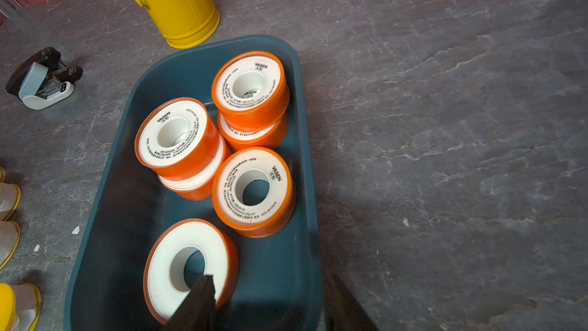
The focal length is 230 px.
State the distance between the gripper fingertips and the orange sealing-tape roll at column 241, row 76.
The gap is 177 millimetres.
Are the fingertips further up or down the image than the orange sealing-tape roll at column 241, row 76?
The fingertips are further down in the image.
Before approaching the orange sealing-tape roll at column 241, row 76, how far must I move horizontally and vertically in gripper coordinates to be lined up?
Move the gripper 25 millimetres left and 57 millimetres up.
